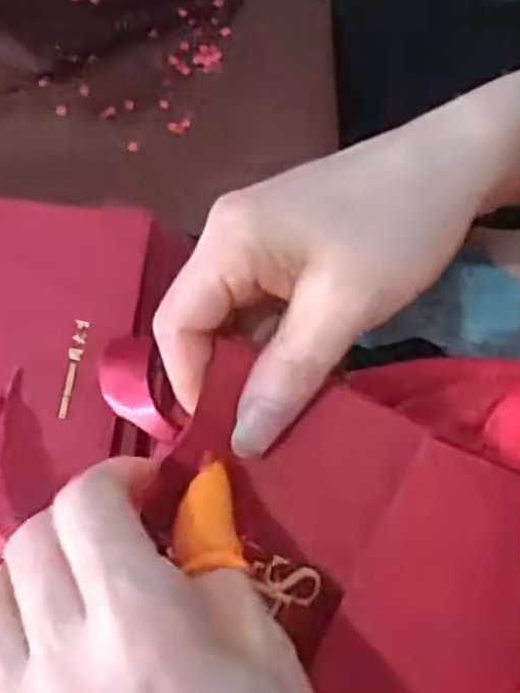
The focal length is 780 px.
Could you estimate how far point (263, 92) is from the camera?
441 millimetres

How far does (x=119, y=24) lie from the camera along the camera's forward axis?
0.436 meters

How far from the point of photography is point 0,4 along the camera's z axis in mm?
445

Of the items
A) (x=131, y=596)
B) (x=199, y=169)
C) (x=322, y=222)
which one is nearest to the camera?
(x=131, y=596)

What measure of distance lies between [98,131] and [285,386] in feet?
0.807

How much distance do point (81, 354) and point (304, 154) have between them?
0.187 meters

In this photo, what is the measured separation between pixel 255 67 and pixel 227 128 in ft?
0.151

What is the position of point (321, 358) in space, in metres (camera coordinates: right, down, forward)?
(0.018, 0.003, 0.231)

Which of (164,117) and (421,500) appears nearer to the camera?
(421,500)

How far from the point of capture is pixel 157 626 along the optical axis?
0.571 ft

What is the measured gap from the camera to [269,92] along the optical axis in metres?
0.442

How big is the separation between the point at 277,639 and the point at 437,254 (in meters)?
0.114

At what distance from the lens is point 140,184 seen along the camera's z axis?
0.419 m

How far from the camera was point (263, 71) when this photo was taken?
1.462ft

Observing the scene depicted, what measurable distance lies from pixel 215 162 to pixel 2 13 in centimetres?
16.6

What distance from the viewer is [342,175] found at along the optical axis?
0.775ft

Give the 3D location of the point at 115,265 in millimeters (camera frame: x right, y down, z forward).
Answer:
(-61, -35, 326)

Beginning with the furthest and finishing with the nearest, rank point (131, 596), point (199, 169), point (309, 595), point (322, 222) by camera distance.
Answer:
point (199, 169)
point (309, 595)
point (322, 222)
point (131, 596)

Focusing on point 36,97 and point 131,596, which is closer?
point 131,596

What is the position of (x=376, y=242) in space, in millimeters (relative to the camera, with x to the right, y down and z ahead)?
(33, -30, 225)

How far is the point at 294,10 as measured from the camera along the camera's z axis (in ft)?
1.530

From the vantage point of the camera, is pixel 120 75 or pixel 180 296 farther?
pixel 120 75

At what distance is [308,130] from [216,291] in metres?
0.239
